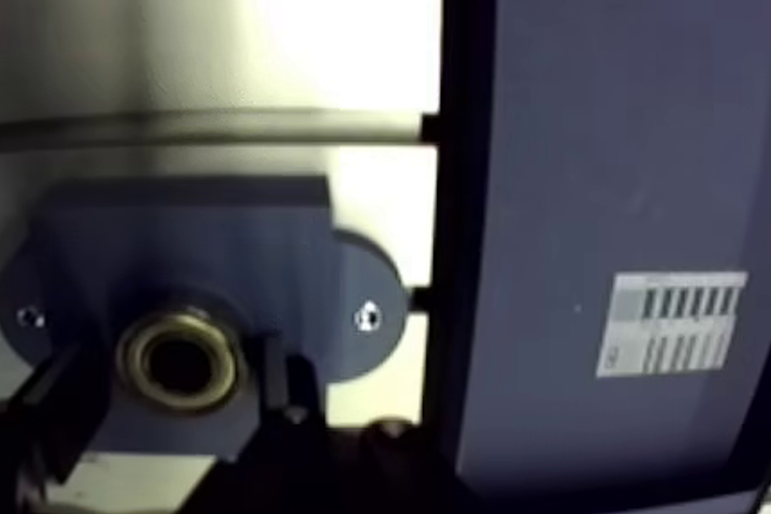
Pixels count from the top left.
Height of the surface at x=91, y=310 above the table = 2 cm
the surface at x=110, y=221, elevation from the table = 2 cm
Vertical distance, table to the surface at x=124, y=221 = 2 cm
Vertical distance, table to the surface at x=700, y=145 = 0 cm
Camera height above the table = 17 cm
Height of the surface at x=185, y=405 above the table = 3 cm
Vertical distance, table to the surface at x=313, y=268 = 2 cm
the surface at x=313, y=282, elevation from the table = 2 cm
